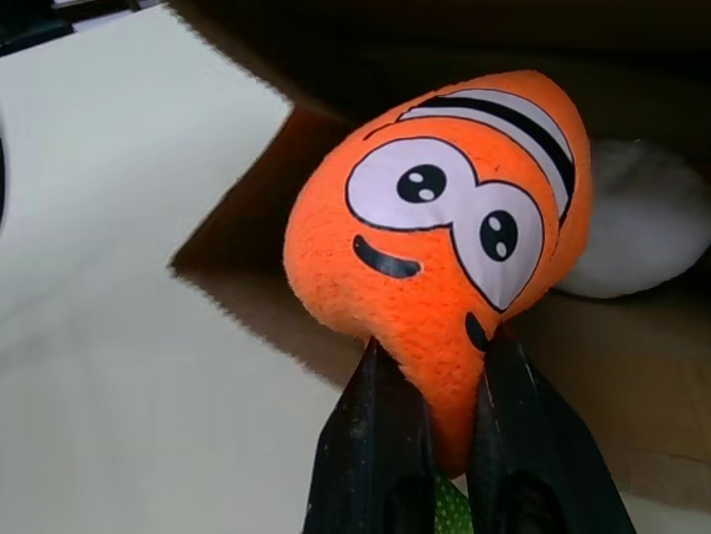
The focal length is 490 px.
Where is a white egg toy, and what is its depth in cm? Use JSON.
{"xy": [647, 220], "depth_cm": 17.5}
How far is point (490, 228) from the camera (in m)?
0.078
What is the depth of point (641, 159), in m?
0.178
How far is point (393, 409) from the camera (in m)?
0.064
